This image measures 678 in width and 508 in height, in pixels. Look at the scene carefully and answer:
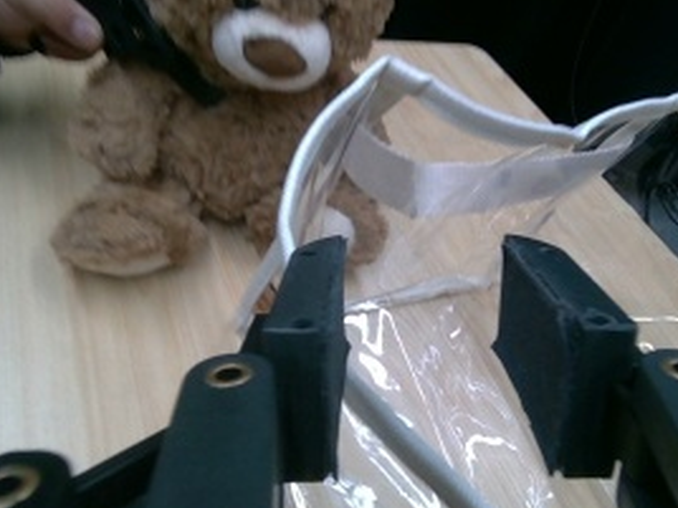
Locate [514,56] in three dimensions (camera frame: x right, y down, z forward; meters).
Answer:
(0.489, -0.548, 1.481)

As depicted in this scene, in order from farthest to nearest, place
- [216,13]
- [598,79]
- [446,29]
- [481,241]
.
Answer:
1. [598,79]
2. [446,29]
3. [481,241]
4. [216,13]

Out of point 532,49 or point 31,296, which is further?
point 532,49

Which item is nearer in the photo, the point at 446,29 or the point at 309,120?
the point at 309,120

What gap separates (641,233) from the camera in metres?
0.524

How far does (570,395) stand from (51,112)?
47.0 cm

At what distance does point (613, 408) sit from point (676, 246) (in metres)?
1.868

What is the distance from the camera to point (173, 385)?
0.320 meters

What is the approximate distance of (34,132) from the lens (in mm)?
427

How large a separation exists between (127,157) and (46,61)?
0.213 m

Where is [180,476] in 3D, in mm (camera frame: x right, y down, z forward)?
(-15, 21, 54)

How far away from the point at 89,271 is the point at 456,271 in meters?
0.256

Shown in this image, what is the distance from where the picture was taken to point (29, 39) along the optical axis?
350 millimetres

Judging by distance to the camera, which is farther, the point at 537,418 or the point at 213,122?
the point at 213,122

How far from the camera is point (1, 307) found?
1.079 feet

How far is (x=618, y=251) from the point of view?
19.55 inches

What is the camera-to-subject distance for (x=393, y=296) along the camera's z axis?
15.49 inches

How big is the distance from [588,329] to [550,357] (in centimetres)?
1.0

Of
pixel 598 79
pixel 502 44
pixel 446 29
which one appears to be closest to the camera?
pixel 446 29

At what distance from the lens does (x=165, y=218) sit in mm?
345

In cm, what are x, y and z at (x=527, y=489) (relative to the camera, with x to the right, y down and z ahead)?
(11.3, 14.0, 32.2)

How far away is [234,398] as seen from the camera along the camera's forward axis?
0.064m

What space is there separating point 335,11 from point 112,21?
13.8 cm
